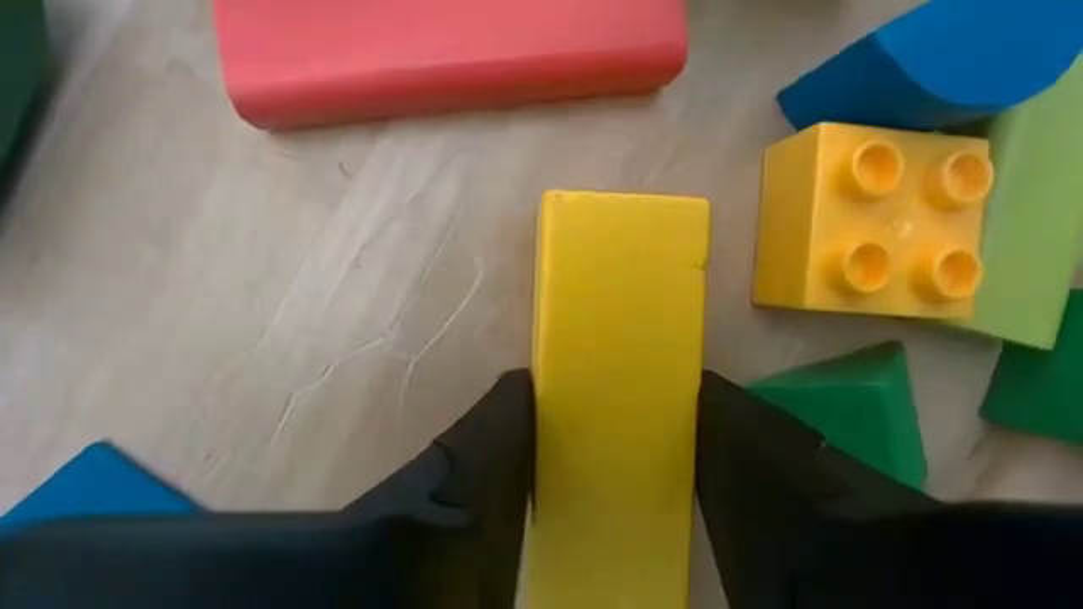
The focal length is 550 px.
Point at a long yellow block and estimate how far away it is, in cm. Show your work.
Position in the image: (616, 339)
Edge pixels: (536, 398), (696, 407)
Span in the image = √((696 − 536)² + (407 − 398)²) = 160 px
True span ≈ 2.7 cm
Distance from the camera = focal length × true span ÷ span in the image = 550 × 2.7 ÷ 160 = 9.3 cm
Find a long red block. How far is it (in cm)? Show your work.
Position in the image: (447, 61)
Edge pixels: (224, 65), (684, 65)
Span in the image = 684 − 224 = 460 px
True span ≈ 7.9 cm
Distance from the camera = focal length × true span ÷ span in the image = 550 × 7.9 ÷ 460 = 9.4 cm
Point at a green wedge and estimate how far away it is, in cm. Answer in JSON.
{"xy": [853, 406], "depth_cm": 9.3}
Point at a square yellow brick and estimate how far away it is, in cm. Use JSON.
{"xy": [872, 220], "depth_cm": 9.3}
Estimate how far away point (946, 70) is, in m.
0.082
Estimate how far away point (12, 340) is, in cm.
10.2
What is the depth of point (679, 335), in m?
0.094
